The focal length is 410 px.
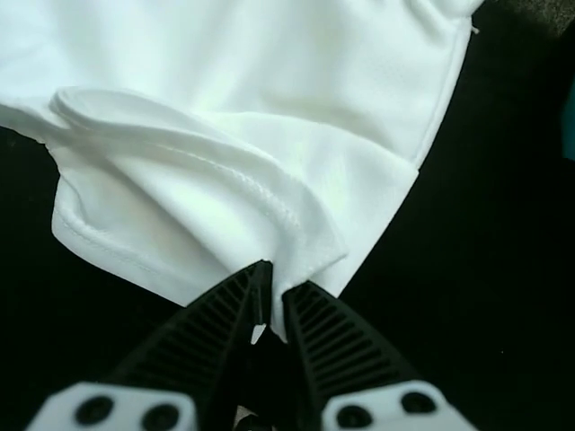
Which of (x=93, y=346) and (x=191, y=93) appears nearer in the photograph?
(x=191, y=93)

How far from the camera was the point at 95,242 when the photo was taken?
0.586 feet

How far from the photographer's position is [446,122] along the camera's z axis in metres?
0.188

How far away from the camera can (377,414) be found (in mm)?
73

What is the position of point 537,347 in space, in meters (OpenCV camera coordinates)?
(0.139, 0.076, 0.224)

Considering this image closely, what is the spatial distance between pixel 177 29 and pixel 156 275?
105 millimetres

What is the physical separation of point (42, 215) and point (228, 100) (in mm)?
109

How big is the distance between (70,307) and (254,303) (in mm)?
141

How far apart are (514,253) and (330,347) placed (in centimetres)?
15.5

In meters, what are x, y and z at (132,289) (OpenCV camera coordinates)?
(-0.078, 0.042, 0.212)

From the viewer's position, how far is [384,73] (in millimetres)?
165

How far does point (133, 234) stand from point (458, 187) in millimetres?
152

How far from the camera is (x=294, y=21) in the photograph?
0.165 metres

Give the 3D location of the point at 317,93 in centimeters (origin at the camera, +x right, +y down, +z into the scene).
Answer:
(1.4, -4.7, 16.8)

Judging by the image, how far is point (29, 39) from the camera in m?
0.170

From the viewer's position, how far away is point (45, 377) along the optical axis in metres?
0.227

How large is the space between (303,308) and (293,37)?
11.2 centimetres

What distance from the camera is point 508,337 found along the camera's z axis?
0.726ft

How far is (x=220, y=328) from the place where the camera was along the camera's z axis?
0.101m

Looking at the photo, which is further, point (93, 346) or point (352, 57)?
point (93, 346)
